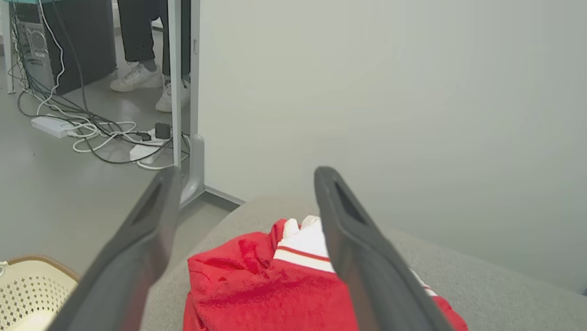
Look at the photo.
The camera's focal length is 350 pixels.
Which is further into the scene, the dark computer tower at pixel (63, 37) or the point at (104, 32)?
the point at (104, 32)
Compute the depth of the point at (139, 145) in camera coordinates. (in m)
1.363 metres
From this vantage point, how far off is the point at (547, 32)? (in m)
0.589 metres
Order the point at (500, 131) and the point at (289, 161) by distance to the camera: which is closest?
the point at (500, 131)
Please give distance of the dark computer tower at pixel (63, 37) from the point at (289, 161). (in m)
1.463 metres
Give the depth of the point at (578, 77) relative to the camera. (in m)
0.598 metres
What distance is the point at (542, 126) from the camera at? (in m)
0.648 metres
